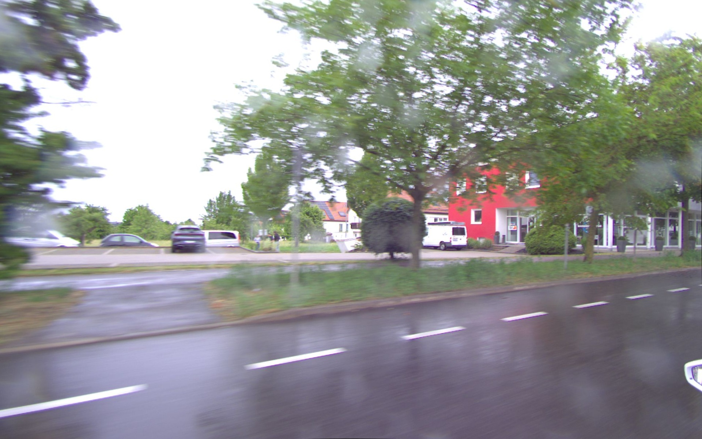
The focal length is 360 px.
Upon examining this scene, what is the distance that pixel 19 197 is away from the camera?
17.9 ft

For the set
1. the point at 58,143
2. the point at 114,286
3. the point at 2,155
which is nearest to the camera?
the point at 2,155

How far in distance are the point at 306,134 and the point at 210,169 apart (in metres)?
2.14

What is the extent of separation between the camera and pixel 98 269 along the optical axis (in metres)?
9.57

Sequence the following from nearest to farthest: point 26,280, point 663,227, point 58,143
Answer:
1. point 58,143
2. point 26,280
3. point 663,227

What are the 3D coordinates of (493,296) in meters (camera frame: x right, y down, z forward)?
(3.32, 1.69, 8.57)

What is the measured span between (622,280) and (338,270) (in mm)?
7797

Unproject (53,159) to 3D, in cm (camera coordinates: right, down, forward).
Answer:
(-454, -91, 545)

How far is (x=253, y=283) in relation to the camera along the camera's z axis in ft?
24.5

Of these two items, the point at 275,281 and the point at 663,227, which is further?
the point at 663,227

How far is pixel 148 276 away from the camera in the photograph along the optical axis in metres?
8.83

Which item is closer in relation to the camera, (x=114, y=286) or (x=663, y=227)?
(x=114, y=286)

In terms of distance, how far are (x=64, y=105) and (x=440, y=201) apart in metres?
8.99

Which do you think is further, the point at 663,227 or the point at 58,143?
the point at 663,227

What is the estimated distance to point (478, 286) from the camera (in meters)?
7.67

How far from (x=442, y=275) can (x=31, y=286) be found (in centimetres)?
810

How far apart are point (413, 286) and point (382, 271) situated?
904 millimetres

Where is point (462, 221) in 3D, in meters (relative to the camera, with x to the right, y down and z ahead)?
(10.58, -0.07, 35.08)

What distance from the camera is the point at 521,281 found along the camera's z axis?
8446mm

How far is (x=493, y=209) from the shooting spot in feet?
105

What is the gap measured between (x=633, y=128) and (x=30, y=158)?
13.1 metres

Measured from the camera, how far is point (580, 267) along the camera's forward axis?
35.0 ft

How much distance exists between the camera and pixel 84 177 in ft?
20.3
